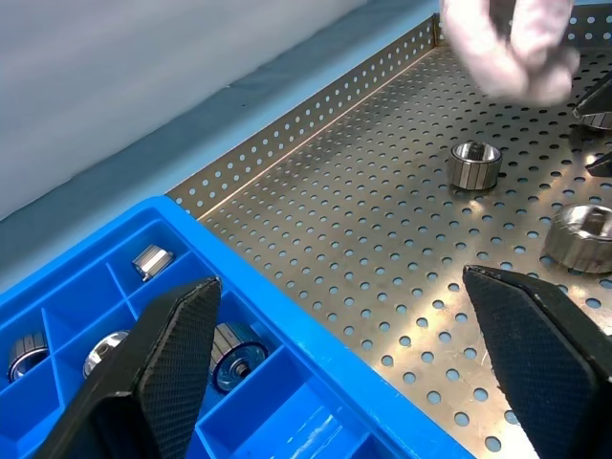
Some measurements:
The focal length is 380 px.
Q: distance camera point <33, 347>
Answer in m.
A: Depth: 0.231 meters.
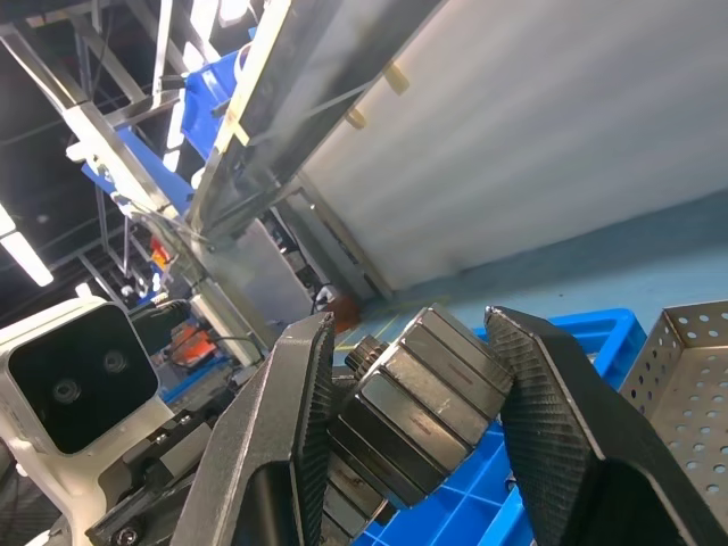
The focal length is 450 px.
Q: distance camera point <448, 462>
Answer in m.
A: Depth: 0.083 meters.
